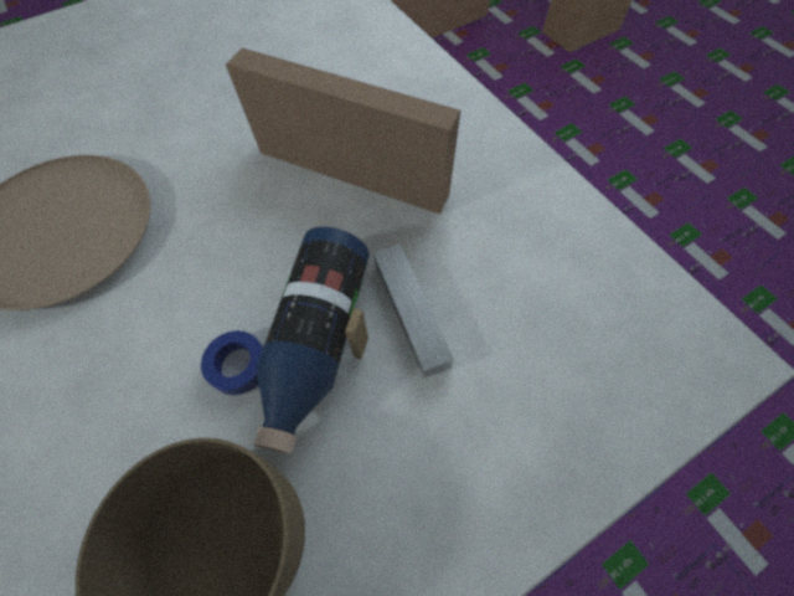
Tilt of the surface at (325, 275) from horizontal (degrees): 14
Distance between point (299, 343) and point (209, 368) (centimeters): 10.0
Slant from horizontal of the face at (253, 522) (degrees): 0
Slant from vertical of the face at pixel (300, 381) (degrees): 51
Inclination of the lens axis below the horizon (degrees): 63
